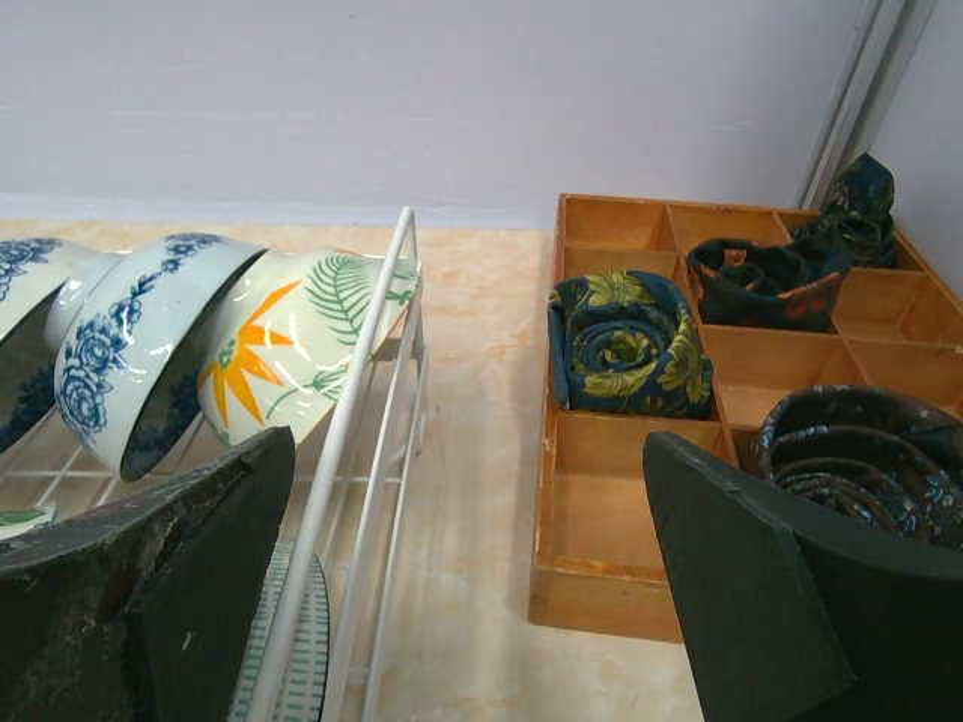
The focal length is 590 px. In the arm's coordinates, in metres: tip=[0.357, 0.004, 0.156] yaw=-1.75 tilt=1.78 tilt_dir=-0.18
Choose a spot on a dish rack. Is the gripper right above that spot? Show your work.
Dish rack: at (339, 519)
Spot straight below the gripper: (466, 696)
Gap right in the picture ≈ -0.066 m
Gap up in the picture ≈ 0.086 m
Picture right, in the arm's axes = (cos(yaw), sin(yaw)) = (cos(-1.75), sin(-1.75)) = (-0.178, -0.984)
Picture up, in the arm's axes = (-sin(yaw), cos(yaw)) = (0.984, -0.178)
Move = gap right × picture right + gap up × picture up = -0.066 × (-0.178, -0.984) + 0.086 × (0.984, -0.178) = (0.096, 0.050) m
Goal = tip + move = (0.357, 0.004) + (0.096, 0.050) = (0.453, 0.054) m
Length of the move = √(0.096² + 0.050²) = 0.108 m
Lined up (within 0.02 m)? 0.108 ≥ 0.02, so no
